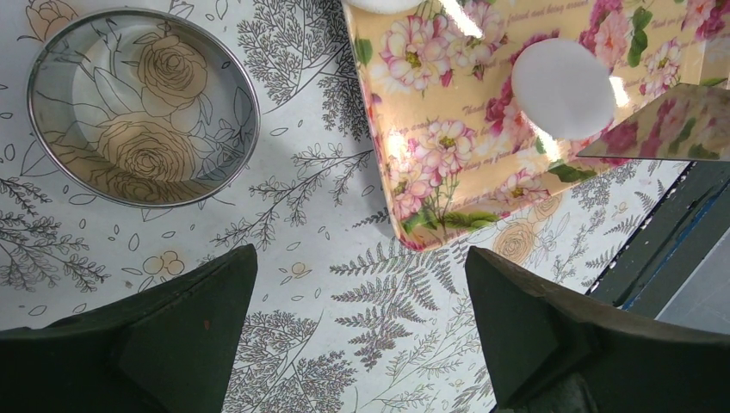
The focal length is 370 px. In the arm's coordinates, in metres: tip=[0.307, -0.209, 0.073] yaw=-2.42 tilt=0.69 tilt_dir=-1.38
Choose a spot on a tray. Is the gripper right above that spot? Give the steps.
Tray: pixel (473, 165)
Where the gripper would land: (319, 214)
Offset right in the image: about 0.097 m
Offset up in the image: about 0.021 m
Image right, in the arm's axes = (cos(yaw), sin(yaw)) = (cos(-2.42), sin(-2.42)) = (-0.751, -0.661)
Image up, in the arm's axes = (-sin(yaw), cos(yaw)) = (0.661, -0.751)
Move = offset right * image right + offset up * image up = 0.097 * (-0.751, -0.661) + 0.021 * (0.661, -0.751) = (-0.059, -0.080) m
Target = tip + move = (0.307, -0.209) + (-0.059, -0.080) = (0.248, -0.289) m
Distance to move = sqrt((-0.059)^2 + (-0.080)^2) = 0.099 m
Lined up (within 0.02 m)? 0.099 >= 0.02, so no
